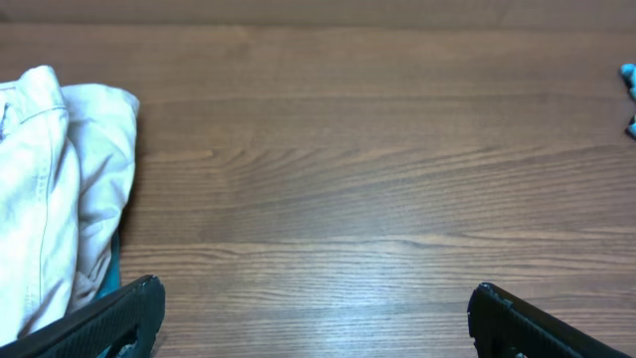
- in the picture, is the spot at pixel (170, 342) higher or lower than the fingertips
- Lower.
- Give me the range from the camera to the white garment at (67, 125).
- Roughly 11.6 inches.
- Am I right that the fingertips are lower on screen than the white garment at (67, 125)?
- Yes.
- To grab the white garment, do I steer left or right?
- Left.
